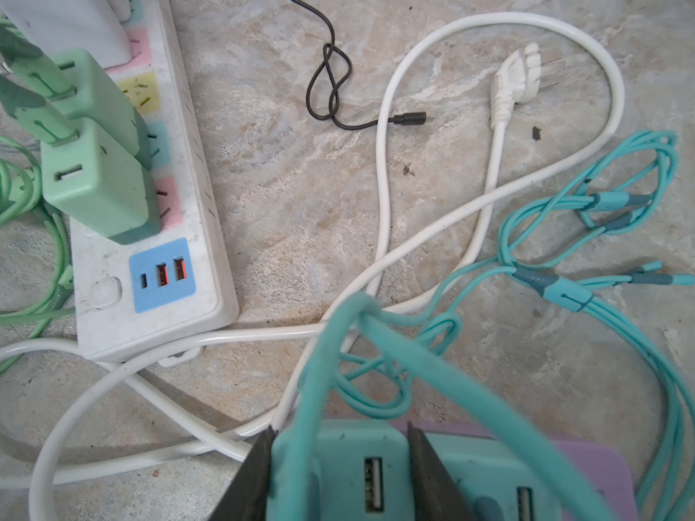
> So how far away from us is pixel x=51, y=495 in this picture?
113 mm.
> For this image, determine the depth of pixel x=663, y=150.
182 mm.
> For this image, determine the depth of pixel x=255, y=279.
193 mm.
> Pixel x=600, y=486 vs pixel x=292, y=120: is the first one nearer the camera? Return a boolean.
True
